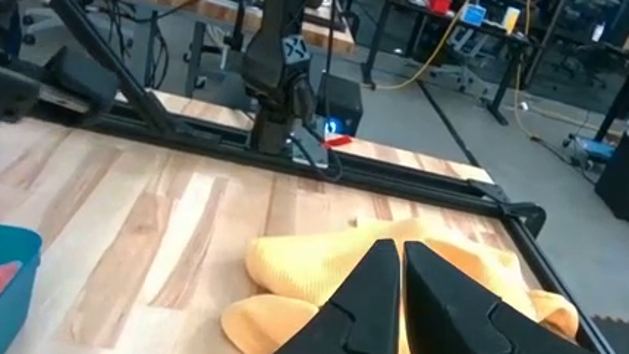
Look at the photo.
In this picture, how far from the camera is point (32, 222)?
Around 47 centimetres.

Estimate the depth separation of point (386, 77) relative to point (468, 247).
Close to 402 centimetres.

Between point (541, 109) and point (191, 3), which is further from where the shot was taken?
Point (541, 109) is farther.

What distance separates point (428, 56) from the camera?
Looks like 468 centimetres.

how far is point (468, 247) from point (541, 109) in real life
Best guess: 501 centimetres.

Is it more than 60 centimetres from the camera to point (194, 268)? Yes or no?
no

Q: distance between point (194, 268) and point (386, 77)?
It's about 423 centimetres.

